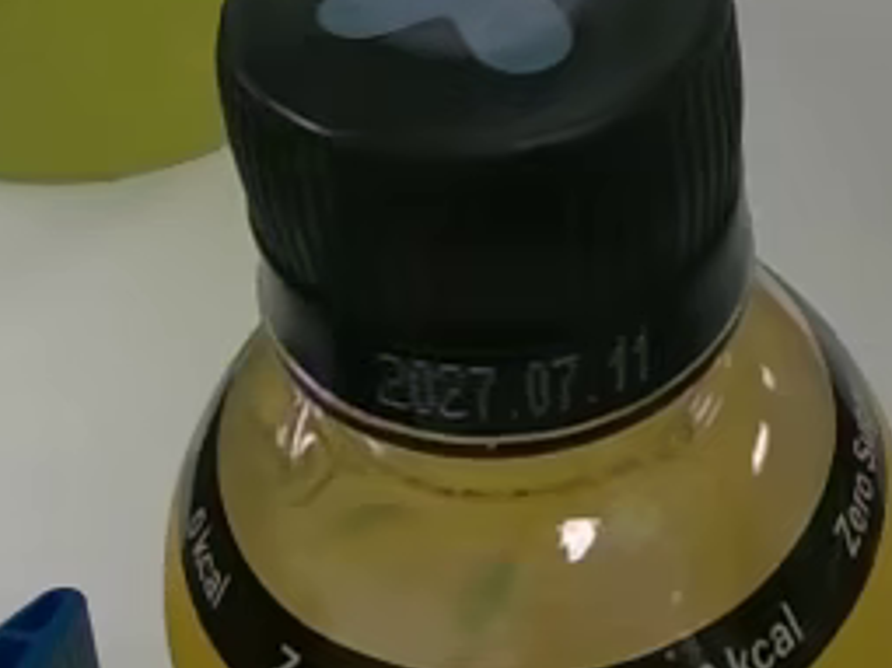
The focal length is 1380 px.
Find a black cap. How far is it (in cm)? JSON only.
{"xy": [480, 145], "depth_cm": 6.9}
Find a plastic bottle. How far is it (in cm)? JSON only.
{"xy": [561, 634], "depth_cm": 8.8}
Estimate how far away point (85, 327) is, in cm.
34.0
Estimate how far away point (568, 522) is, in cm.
8.7
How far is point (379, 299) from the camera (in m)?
0.075
